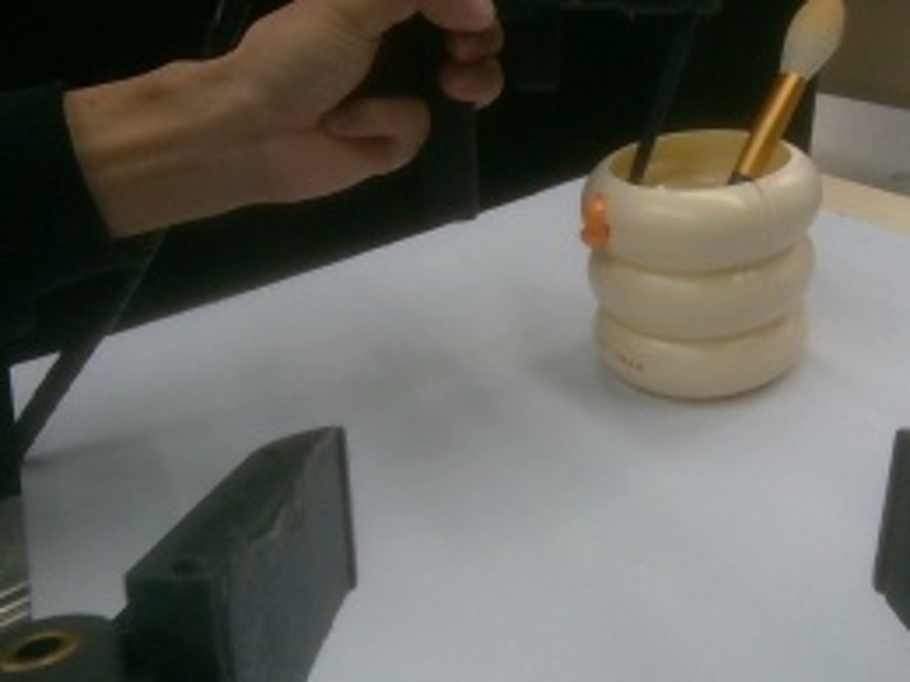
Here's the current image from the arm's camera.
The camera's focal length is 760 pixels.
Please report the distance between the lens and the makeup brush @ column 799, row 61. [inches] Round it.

Around 13 in.

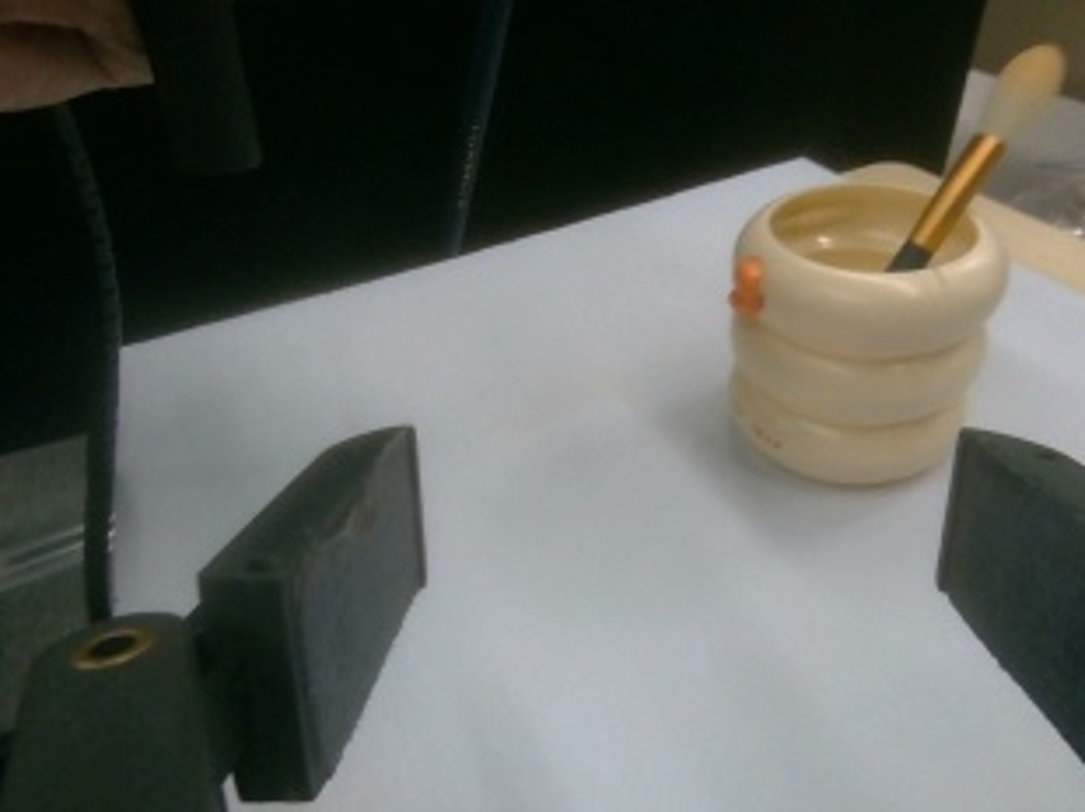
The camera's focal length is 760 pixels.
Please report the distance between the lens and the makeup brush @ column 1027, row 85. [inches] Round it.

Around 11 in.

